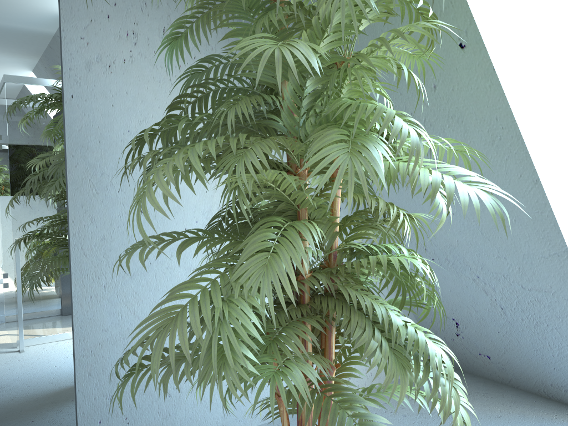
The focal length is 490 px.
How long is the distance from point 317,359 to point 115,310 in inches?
49.1

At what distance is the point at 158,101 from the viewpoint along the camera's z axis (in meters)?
2.12

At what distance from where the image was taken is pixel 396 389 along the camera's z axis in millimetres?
1316

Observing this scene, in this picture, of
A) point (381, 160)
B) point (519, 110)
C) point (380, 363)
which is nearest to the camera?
point (381, 160)

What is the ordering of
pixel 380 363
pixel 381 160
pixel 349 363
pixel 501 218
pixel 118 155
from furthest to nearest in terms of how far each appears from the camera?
pixel 118 155 → pixel 349 363 → pixel 380 363 → pixel 381 160 → pixel 501 218

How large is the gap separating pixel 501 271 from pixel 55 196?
1931 millimetres

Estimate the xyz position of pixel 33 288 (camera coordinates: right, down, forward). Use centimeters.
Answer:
(-95, 29, 187)

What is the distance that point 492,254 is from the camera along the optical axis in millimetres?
2199

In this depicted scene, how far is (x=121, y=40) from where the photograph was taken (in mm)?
2032

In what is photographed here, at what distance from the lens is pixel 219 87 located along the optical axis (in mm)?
1312

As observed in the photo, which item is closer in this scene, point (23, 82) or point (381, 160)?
point (381, 160)

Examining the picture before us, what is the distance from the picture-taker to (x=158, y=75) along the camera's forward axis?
212 cm

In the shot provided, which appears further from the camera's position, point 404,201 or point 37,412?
point 404,201

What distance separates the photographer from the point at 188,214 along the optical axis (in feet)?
7.24

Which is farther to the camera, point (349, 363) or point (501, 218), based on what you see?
point (349, 363)

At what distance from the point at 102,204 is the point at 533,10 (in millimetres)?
1770

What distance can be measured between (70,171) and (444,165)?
1490 millimetres

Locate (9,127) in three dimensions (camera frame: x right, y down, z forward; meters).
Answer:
(-1.02, -0.32, 1.82)

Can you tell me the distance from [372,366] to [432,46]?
2.71 ft

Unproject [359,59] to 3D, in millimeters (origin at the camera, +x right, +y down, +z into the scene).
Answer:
(165, -337, 1080)

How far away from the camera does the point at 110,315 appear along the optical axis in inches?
79.6

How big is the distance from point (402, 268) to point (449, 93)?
84 centimetres

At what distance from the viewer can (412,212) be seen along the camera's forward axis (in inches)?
94.0
